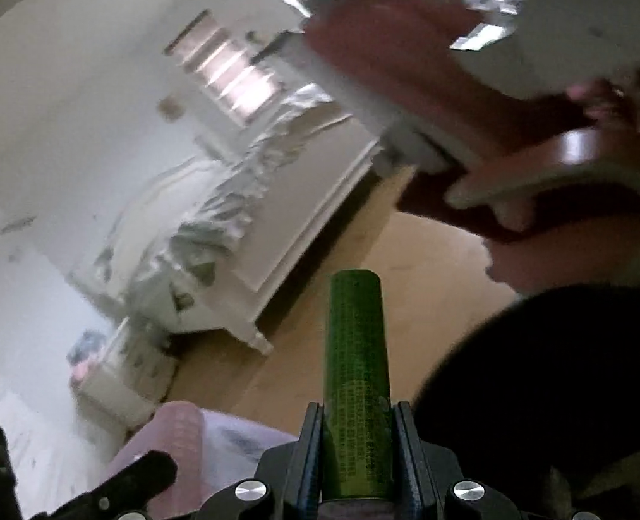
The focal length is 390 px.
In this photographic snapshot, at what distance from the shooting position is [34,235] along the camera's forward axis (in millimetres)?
2979

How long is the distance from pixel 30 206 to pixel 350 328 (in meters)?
4.048

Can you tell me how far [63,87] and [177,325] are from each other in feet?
9.719

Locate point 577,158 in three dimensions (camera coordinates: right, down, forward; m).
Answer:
(0.184, -0.083, 0.236)

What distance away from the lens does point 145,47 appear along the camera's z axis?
3.682 m

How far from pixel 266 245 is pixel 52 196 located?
105.50 inches

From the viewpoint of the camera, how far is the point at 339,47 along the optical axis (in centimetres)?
38.4

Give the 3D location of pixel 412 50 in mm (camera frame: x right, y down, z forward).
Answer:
(90, -224, 361)

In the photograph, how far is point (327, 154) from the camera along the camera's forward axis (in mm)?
2265

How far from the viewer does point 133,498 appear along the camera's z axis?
0.144m

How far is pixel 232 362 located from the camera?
6.880ft

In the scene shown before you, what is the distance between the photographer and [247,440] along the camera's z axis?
0.387 metres

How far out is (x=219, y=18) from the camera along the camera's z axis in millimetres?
3685

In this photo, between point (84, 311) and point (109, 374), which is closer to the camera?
point (109, 374)

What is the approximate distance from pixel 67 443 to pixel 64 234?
6.624ft

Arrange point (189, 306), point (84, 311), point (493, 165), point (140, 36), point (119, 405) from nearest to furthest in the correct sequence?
point (493, 165), point (189, 306), point (119, 405), point (84, 311), point (140, 36)

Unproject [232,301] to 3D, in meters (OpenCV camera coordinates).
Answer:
(-0.412, 0.189, 1.810)

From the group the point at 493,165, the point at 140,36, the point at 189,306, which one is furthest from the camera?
the point at 140,36

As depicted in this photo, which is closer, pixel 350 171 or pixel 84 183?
pixel 350 171

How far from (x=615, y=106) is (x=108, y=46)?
4520 millimetres

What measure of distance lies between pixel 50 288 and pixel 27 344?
652 millimetres

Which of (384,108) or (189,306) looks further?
(189,306)

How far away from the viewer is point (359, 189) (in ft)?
8.619
